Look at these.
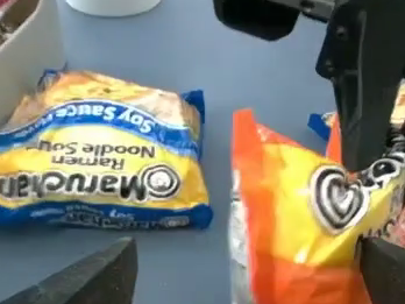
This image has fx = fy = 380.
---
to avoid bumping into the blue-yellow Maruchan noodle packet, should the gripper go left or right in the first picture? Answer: right
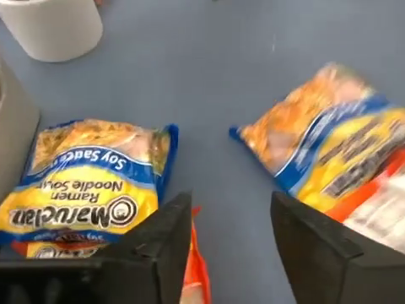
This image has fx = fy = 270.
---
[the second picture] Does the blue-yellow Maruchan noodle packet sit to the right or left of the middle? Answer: left
